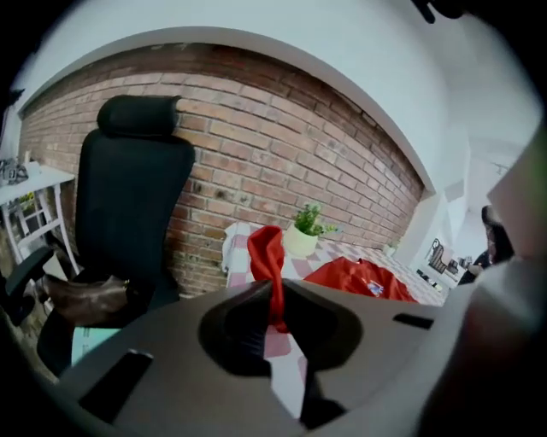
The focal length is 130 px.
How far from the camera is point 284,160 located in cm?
49.3

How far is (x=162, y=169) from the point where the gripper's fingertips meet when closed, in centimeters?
45.3

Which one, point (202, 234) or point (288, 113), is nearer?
point (288, 113)

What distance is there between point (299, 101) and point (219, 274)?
0.89m

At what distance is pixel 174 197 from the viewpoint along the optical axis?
34.0cm

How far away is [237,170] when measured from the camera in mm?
470

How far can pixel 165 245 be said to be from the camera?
0.50 metres

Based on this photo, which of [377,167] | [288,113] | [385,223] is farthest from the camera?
[385,223]

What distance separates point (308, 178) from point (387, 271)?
0.54m

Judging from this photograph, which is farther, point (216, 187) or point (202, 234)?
point (202, 234)

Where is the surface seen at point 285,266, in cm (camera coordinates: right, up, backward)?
(2.9, -13.9, -35.3)

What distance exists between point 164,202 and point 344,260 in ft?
2.15

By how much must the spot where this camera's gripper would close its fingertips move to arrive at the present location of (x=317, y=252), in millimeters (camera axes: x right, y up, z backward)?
(166, -87, -395)

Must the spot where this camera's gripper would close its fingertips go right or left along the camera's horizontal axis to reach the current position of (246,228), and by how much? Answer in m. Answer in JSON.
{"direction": "left", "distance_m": 0.119}

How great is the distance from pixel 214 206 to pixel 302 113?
0.53 metres

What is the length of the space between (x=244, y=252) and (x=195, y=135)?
0.46 m

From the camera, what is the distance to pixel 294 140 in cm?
47.0

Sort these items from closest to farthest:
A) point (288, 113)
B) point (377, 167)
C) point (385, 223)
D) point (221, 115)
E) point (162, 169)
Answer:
point (162, 169)
point (221, 115)
point (288, 113)
point (377, 167)
point (385, 223)

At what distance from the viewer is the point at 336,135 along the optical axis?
490mm

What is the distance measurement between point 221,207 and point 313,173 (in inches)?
16.44

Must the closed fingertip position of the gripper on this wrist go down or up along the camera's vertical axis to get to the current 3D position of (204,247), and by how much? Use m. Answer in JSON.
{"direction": "down", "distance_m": 0.086}

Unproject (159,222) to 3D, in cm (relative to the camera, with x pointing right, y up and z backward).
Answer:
(-36.5, -1.3, -32.7)

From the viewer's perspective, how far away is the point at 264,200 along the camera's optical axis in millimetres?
535

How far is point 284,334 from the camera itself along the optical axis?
6.79 inches

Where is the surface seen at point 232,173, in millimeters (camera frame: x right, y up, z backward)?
(-166, 173, -470)

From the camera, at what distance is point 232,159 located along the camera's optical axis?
452mm
